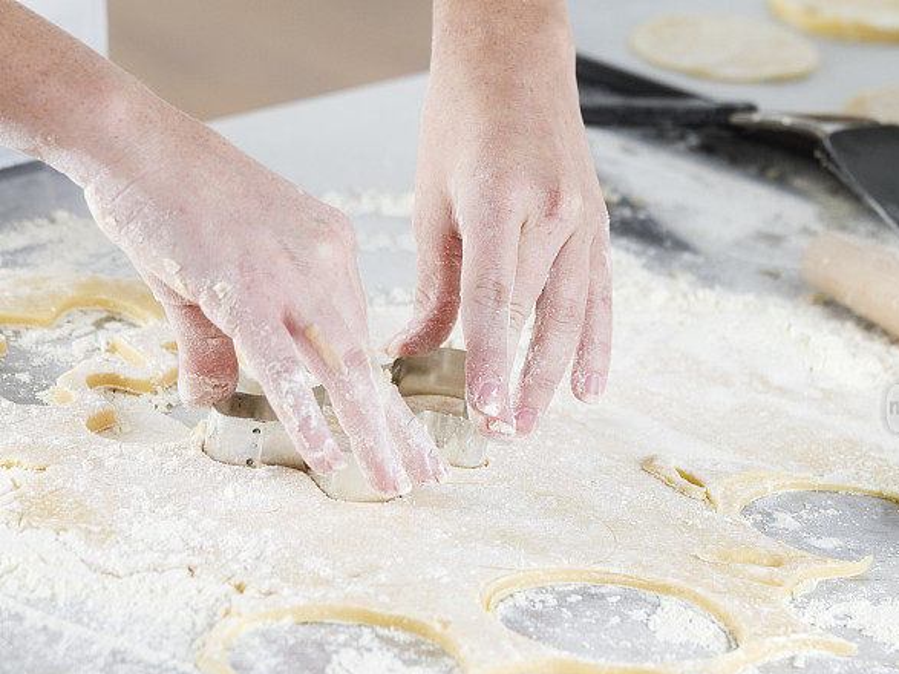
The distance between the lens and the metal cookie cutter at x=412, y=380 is 28 inches.
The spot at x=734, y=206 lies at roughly 37 inches from the camera.
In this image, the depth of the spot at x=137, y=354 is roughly 29 inches.
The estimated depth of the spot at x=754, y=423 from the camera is 29 inches.
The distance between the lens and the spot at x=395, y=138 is 38 inches.
